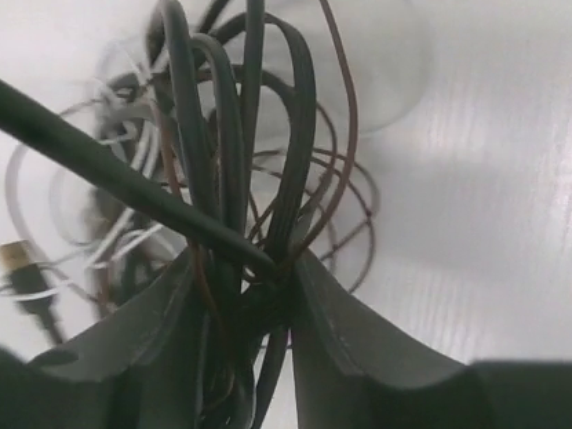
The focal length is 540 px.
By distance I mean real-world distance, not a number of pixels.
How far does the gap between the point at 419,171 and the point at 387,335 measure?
0.14 m

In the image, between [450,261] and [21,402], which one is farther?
[450,261]

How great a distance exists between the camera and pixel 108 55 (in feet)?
0.89

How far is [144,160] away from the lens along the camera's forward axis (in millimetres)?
237

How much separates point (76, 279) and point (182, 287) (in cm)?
20.6

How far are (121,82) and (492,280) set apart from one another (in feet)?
0.61

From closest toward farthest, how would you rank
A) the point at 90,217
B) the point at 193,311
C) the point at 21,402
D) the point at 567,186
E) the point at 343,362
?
the point at 21,402 < the point at 343,362 < the point at 193,311 < the point at 567,186 < the point at 90,217

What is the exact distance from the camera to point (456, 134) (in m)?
0.22

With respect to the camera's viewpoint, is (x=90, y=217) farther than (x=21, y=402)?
Yes

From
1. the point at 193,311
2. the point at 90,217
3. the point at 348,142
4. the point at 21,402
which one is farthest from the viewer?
the point at 90,217

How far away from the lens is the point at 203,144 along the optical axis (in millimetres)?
125

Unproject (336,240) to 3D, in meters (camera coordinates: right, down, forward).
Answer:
(0.022, 0.010, 0.235)

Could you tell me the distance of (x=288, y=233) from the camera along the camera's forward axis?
142 millimetres

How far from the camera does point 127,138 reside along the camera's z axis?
0.793 feet

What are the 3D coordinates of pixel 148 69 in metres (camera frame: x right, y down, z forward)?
(-0.065, -0.069, 0.252)

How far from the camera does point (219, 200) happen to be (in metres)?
0.13

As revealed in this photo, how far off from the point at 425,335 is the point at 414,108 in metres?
0.09

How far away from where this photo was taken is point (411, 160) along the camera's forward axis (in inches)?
8.77

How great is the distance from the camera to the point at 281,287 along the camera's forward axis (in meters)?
0.14

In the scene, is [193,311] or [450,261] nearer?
[193,311]

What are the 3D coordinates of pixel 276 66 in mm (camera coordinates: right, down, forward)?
(-4, -64, 231)

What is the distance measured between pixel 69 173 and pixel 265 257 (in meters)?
0.20

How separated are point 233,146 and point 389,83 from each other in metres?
0.11
